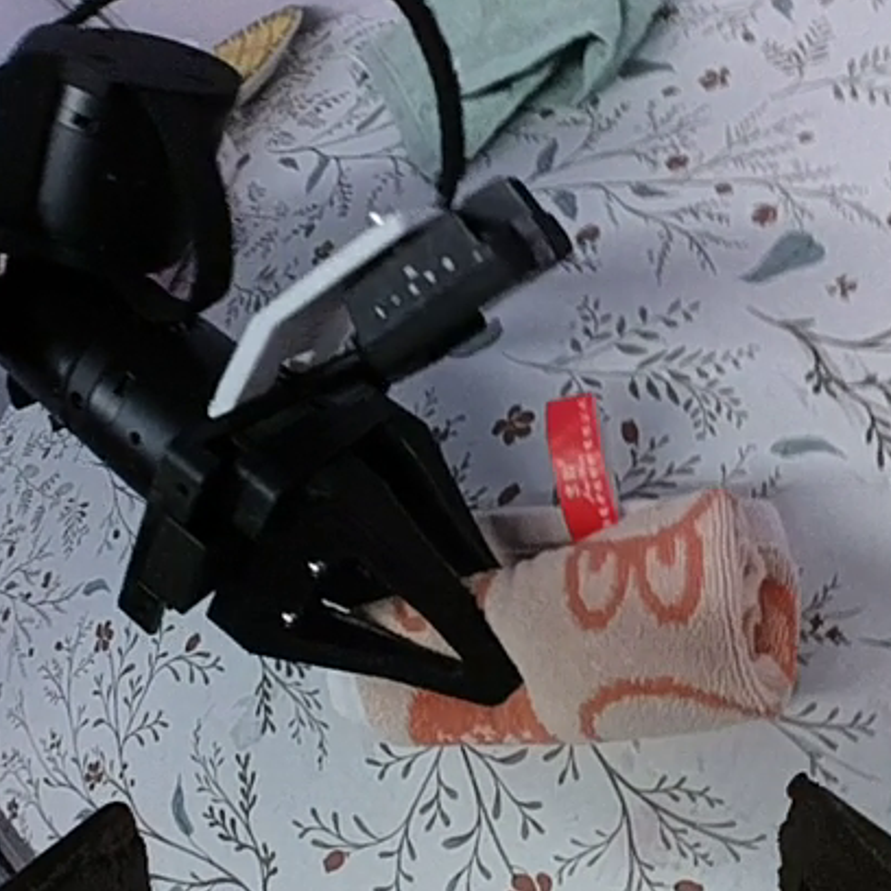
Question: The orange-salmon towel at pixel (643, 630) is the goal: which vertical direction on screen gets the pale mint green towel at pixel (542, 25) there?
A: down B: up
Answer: A: down

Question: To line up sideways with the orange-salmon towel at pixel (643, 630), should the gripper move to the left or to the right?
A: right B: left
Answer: A: right

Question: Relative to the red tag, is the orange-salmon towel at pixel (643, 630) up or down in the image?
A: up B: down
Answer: B: down

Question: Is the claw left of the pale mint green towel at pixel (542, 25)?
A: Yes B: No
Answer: A: Yes

